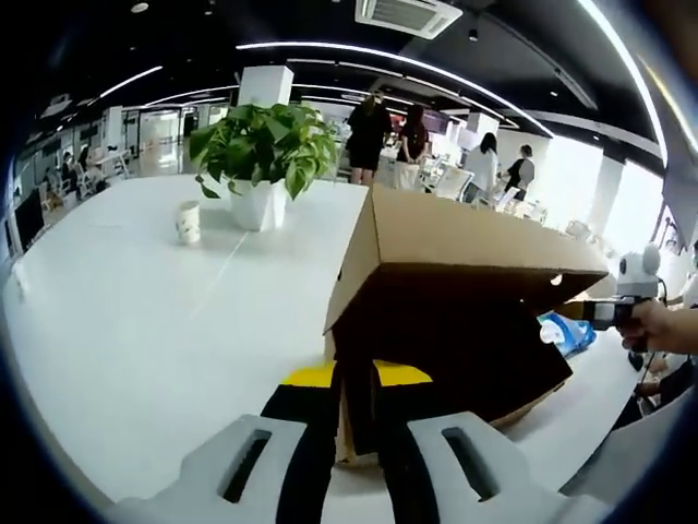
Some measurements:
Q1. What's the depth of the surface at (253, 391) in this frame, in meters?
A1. It's about 0.209 m away.

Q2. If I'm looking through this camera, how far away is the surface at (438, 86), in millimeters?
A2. Looks like 4247 mm.

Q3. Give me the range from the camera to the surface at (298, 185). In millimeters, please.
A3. The depth is 399 mm.

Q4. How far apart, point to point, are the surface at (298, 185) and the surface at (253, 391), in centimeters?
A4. The distance is about 34.2 cm.

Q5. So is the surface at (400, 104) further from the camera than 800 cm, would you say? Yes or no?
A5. no

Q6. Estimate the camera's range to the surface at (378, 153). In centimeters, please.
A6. Roughly 267.2 cm.

